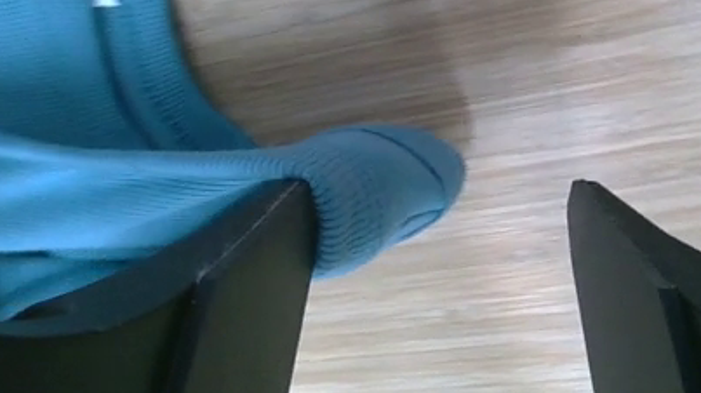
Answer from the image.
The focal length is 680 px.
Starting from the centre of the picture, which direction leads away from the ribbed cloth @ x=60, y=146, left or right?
right
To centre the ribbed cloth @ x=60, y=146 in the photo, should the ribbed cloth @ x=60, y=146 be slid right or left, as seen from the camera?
right
